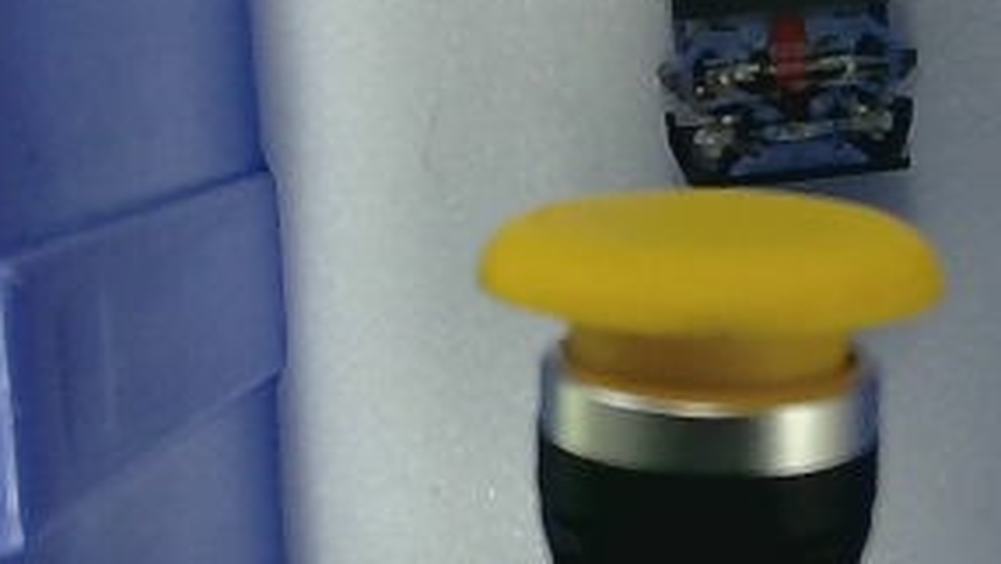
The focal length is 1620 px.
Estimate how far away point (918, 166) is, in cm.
26.0
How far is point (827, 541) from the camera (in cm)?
14.2
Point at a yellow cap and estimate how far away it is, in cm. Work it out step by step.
Position in the image: (694, 292)
Opposite edges: (491, 294), (939, 294)
Span in the image = 939 - 491 = 448 px
Actual span ≈ 4.2 cm
Distance = focal length * actual span / span in the image = 1620 * 4.2 / 448 = 15.2 cm
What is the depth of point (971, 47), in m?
0.258
